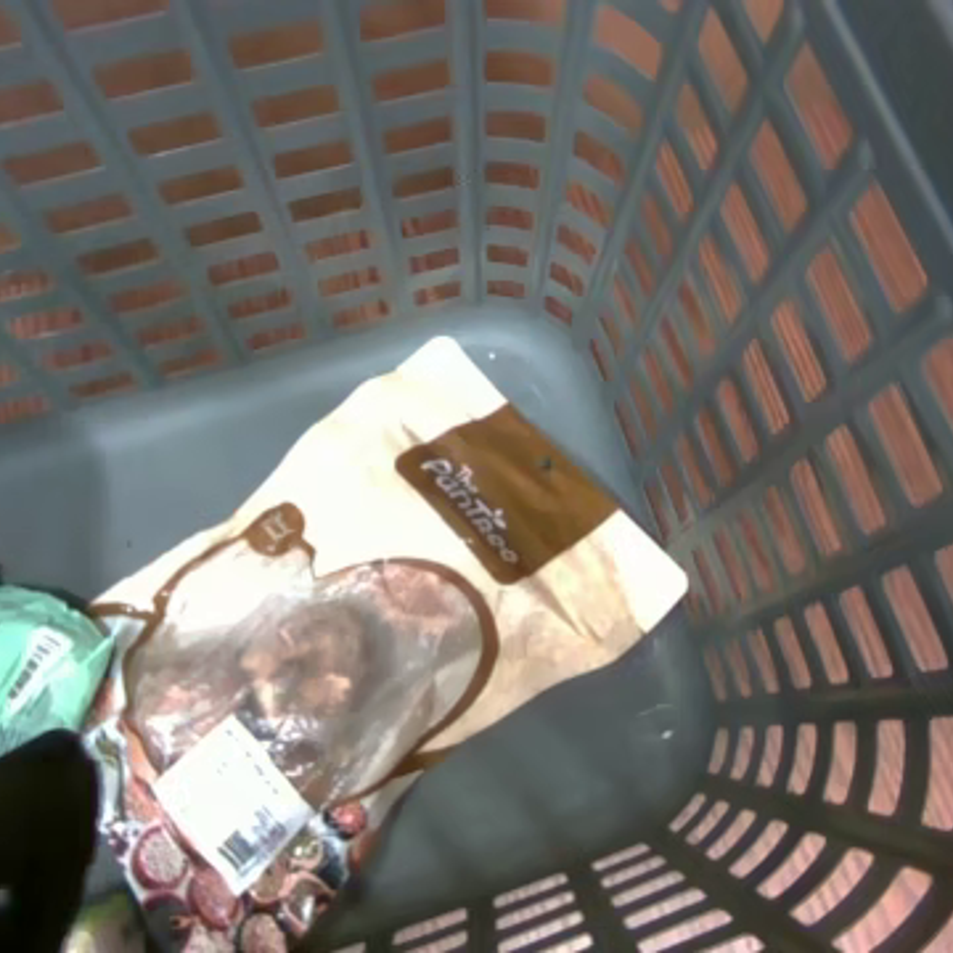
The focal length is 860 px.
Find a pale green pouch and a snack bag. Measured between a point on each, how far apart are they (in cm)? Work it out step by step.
Pale green pouch: pixel (9, 652), depth ≈ 29.9 cm
Snack bag: pixel (427, 578), depth ≈ 31.5 cm
Difference in the image plane ≈ 14.7 cm
Depth difference = 31.5 - 29.9 = 1.6 cm
Distance = √(difference in the image plane² + depth difference²) = √(14.7² + 1.6²) = 14.8 cm
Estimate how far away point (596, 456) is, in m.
0.36
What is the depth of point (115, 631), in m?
0.32
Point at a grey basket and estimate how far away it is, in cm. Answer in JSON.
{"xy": [827, 247], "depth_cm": 17.9}
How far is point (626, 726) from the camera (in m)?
0.33
